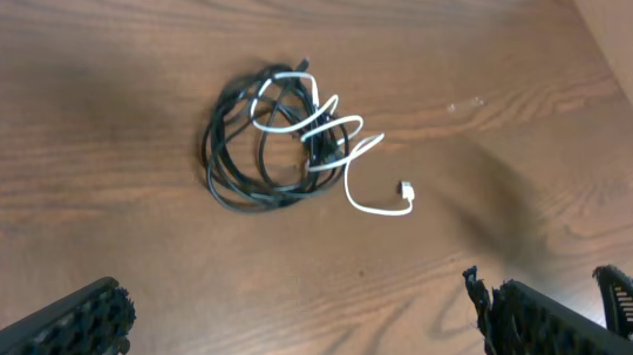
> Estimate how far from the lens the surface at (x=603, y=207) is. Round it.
66 centimetres
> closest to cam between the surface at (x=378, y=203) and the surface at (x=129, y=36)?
the surface at (x=129, y=36)
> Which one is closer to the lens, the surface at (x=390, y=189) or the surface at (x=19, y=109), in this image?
the surface at (x=19, y=109)
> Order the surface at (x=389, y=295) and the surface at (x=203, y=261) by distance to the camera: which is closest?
the surface at (x=203, y=261)
